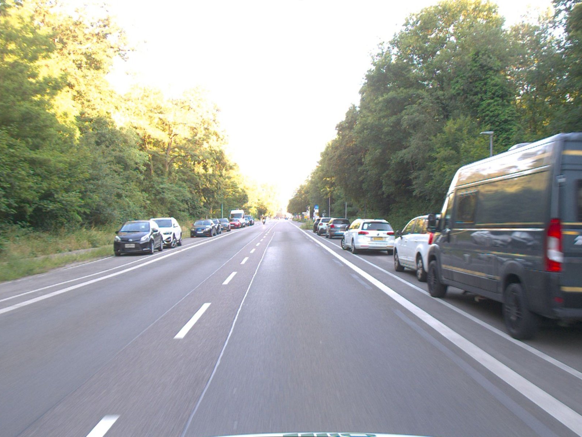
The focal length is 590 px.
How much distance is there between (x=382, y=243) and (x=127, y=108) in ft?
145

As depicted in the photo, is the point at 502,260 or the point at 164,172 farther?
the point at 164,172

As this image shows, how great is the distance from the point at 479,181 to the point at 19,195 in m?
24.4

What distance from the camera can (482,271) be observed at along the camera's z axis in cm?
917

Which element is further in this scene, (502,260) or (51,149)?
(51,149)

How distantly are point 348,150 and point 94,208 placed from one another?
1050 inches

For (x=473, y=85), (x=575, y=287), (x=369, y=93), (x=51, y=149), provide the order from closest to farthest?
(x=575, y=287), (x=51, y=149), (x=473, y=85), (x=369, y=93)

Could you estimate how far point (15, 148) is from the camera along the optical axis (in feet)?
88.2

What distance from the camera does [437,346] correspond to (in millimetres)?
7040

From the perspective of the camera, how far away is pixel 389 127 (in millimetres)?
42133

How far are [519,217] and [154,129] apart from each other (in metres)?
59.7

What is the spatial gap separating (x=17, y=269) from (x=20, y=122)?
10.9m

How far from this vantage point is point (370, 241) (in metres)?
24.6

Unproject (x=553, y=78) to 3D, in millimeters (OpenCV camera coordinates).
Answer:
(10058, -5114, 22310)

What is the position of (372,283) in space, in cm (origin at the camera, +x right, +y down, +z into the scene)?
(194, 147, 1398)

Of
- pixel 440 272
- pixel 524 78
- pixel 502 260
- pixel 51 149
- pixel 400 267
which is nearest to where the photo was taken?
pixel 502 260

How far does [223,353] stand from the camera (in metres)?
6.80

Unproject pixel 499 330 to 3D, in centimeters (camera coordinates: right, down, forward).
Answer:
(292, 150, 819)

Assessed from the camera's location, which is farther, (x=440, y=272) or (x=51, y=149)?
(x=51, y=149)

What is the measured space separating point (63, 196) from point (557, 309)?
97.1 ft

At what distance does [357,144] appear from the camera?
45.0 metres

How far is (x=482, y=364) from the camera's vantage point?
6.32m

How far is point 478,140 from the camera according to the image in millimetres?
32285
